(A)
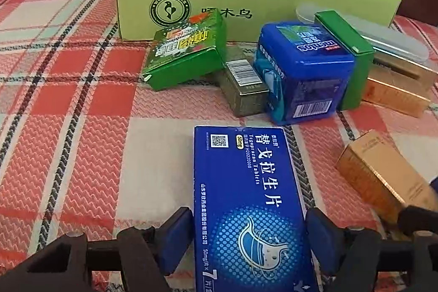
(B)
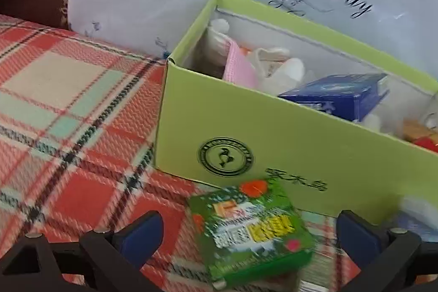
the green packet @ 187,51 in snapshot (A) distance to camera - 213 mm
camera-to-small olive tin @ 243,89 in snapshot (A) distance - 210 mm
